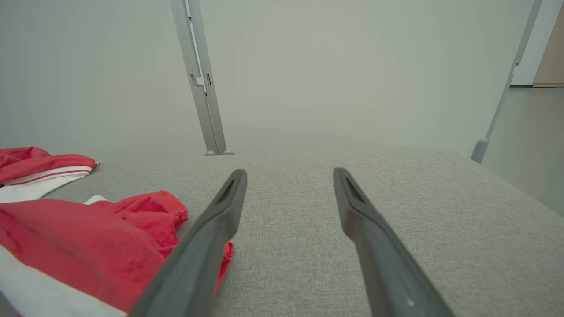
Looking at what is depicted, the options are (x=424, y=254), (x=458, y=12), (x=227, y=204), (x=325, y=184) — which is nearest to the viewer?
(x=227, y=204)

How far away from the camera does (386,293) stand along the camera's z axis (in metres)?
0.057

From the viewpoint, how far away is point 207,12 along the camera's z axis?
1.956 ft

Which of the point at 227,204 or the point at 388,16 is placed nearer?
the point at 227,204

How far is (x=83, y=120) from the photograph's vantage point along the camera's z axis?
74.4 centimetres

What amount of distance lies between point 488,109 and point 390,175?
25.93 inches

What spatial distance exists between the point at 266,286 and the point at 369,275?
168 mm

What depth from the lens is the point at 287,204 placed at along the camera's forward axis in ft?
0.997

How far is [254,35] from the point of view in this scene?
0.622m

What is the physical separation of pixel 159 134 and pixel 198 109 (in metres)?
0.176

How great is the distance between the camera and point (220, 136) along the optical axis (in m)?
0.770

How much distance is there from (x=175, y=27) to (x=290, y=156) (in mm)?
522

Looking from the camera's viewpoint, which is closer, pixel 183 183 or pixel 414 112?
pixel 183 183

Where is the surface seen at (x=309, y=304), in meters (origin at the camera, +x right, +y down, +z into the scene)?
(0.024, 0.129, 0.191)

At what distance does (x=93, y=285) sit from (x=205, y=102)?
63.3 centimetres

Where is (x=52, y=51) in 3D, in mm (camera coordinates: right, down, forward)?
(-717, -334, 637)

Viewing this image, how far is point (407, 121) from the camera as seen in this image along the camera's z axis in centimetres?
73.9

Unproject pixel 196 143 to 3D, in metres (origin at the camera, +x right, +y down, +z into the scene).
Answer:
(-0.306, -0.054, 0.781)

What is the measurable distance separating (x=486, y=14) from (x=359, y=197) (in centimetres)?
86.4

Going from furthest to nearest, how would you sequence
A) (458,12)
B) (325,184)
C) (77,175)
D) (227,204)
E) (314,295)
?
(458,12), (77,175), (325,184), (314,295), (227,204)

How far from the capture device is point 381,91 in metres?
0.693

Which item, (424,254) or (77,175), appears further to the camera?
(77,175)

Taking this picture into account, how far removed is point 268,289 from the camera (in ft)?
0.667
